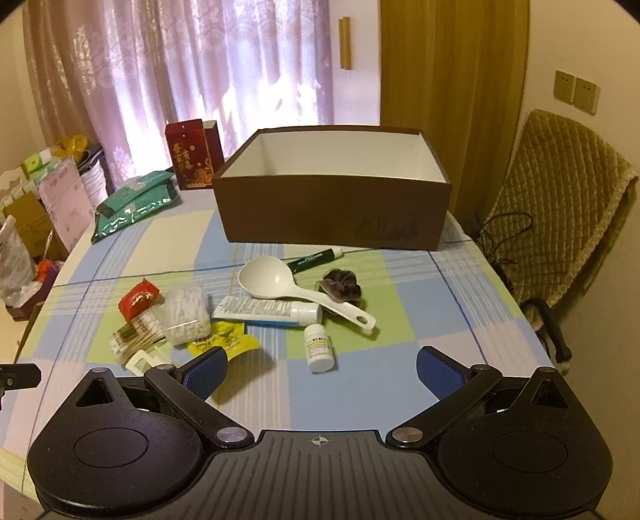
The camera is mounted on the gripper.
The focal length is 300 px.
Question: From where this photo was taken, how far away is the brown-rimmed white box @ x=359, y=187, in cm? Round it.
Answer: 38 cm

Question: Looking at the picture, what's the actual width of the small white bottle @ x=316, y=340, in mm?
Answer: 26 mm

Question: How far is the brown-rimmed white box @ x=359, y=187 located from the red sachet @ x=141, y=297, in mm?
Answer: 338 mm

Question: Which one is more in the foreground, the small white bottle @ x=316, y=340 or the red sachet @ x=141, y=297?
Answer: the small white bottle

